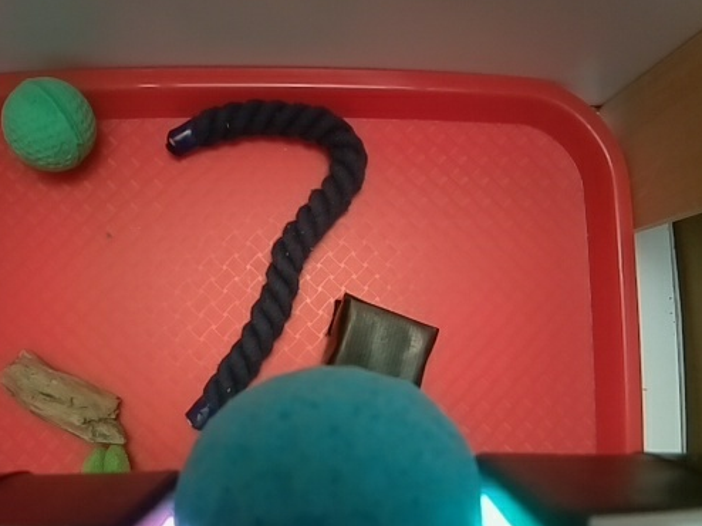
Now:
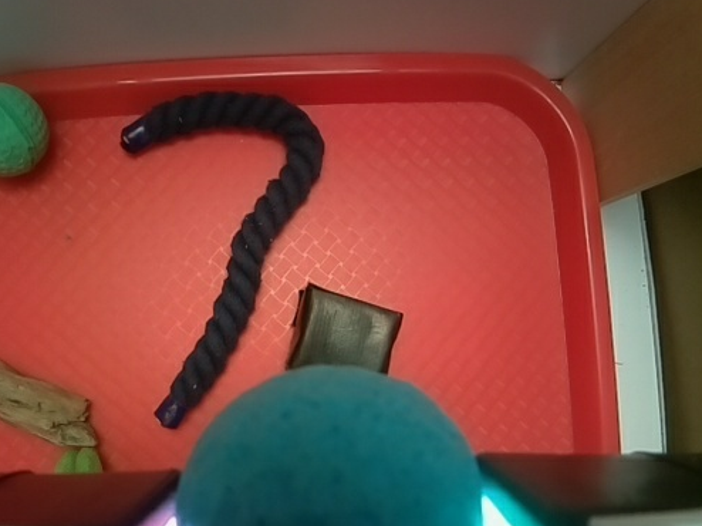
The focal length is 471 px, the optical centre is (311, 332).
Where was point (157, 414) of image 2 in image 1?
[188, 415]
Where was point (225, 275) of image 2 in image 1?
[263, 281]
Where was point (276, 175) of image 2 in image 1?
[318, 185]
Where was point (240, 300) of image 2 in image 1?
[279, 307]
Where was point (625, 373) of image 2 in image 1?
[650, 398]
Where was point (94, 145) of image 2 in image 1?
[139, 145]
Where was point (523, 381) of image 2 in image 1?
[551, 402]
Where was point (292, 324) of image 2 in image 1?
[326, 333]
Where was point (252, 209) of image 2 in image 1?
[294, 217]
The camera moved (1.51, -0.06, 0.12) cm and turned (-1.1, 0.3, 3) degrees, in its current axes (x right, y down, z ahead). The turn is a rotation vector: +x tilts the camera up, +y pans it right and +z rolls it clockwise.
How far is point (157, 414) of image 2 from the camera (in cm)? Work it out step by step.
Same point in image 1: (188, 415)
Lens distortion: small
With the camera's turn undone = (188, 415) rotated by (1.1, -0.3, -3) degrees = (190, 412)
Shift in x = 190 - 157 = 33 px
Pixels from centre = 190 - 311 = -121 px
Depth = (focal length · move right - pixels from centre · move ahead) / shift = (471 · 1.51 - (-121) · 0.12) / 33 = (711.21 - (-14.52)) / 33 = 725.73 / 33 = 22.0 cm
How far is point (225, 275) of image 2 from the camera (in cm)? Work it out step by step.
Same point in image 1: (263, 281)
Lens distortion: small
With the camera's turn undone = (263, 281) rotated by (1.1, -0.3, -3) degrees = (258, 274)
Shift in x = 258 - 225 = 33 px
Pixels from centre = 258 - 311 = -53 px
Depth = (focal length · move right - pixels from centre · move ahead) / shift = (471 · 1.51 - (-53) · 0.12) / 33 = (711.21 - (-6.36)) / 33 = 717.57 / 33 = 21.7 cm
